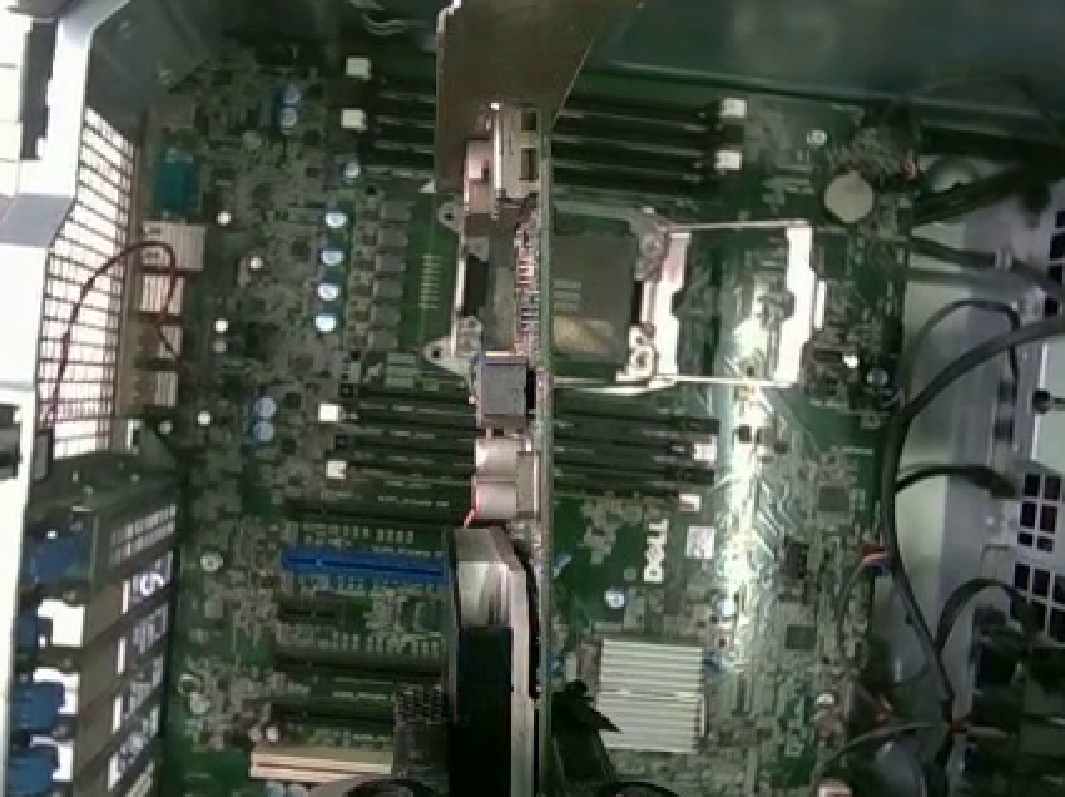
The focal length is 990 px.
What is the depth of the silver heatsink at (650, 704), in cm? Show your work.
Real span ~ 4.6 cm
Endpoints: (646, 754), (656, 641)
Span in the image = sqrt((656 - 646)**2 + (754 - 641)**2) = 113 px
Depth = focal length * real span / span in the image = 990 * 4.6 / 113 = 40.3 cm
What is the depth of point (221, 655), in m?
0.402
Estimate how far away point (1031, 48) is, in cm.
32.7
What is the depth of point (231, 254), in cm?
39.5
